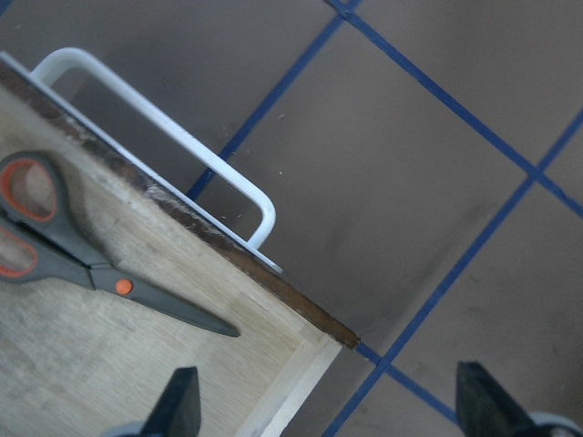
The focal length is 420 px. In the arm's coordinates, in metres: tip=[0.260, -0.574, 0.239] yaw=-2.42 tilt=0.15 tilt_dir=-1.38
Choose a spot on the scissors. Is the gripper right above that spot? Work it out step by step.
Scissors: pixel (43, 245)
Going straight down, the gripper lands at: (302, 317)
Gap right in the picture ~ -0.160 m
Gap up in the picture ~ 0.048 m
Picture right, in the arm's axes = (cos(yaw), sin(yaw)) = (cos(-2.42), sin(-2.42)) = (-0.751, -0.661)
Picture up, in the arm's axes = (-sin(yaw), cos(yaw)) = (0.661, -0.751)
Move = gap right * picture right + gap up * picture up = -0.160 * (-0.751, -0.661) + 0.048 * (0.661, -0.751) = (0.152, 0.070) m
New position = tip + move = (0.260, -0.574) + (0.152, 0.070) = (0.412, -0.504) m
Length of the move = sqrt(0.152**2 + 0.070**2) = 0.167 m
Lined up (within 0.02 m)? 0.167 >= 0.02, so no
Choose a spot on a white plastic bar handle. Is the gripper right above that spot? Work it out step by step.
White plastic bar handle: pixel (67, 58)
Going straight down, the gripper lands at: (302, 317)
Gap right in the picture ~ -0.133 m
Gap up in the picture ~ 0.156 m
Picture right, in the arm's axes = (cos(yaw), sin(yaw)) = (cos(-2.42), sin(-2.42)) = (-0.751, -0.661)
Picture up, in the arm's axes = (-sin(yaw), cos(yaw)) = (0.661, -0.751)
Move = gap right * picture right + gap up * picture up = -0.133 * (-0.751, -0.661) + 0.156 * (0.661, -0.751) = (0.203, -0.029) m
New position = tip + move = (0.260, -0.574) + (0.203, -0.029) = (0.463, -0.603) m
Length of the move = sqrt(0.203**2 + (-0.029)**2) = 0.205 m
Lined up (within 0.02 m)? 0.205 >= 0.02, so no
